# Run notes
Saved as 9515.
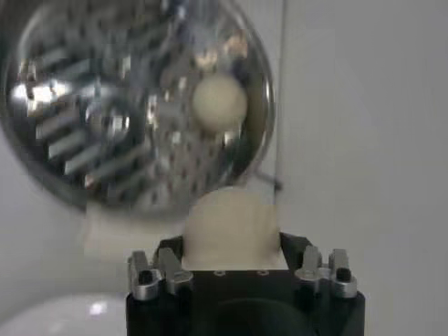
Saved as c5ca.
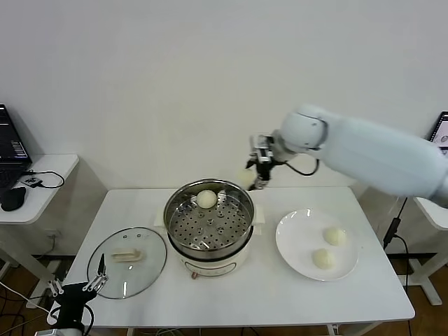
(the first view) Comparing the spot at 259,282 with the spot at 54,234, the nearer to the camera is the spot at 259,282.
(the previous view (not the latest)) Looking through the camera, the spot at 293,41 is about 68.1 cm away.
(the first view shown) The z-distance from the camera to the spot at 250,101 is 39.5 cm.
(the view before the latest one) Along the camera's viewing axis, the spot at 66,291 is 41.7 cm out.
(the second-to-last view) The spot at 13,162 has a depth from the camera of 41.9 cm.
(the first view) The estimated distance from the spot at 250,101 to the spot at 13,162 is 34.4 cm.
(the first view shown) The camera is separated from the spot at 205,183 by 38.1 cm.
